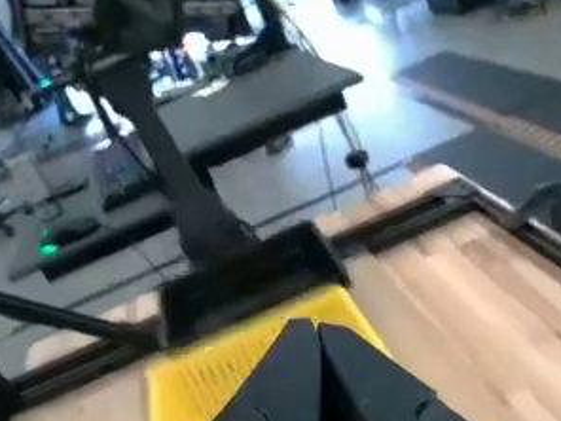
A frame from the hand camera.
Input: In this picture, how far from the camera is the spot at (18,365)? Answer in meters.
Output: 0.940 m
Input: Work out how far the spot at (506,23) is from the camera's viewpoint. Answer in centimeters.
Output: 437.0 cm
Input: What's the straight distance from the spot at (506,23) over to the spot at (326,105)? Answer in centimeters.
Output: 371.8 cm
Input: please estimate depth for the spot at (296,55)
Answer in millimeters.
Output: 1423 mm
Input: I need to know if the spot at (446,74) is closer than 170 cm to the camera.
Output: no
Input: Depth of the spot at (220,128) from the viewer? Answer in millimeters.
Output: 1134 mm
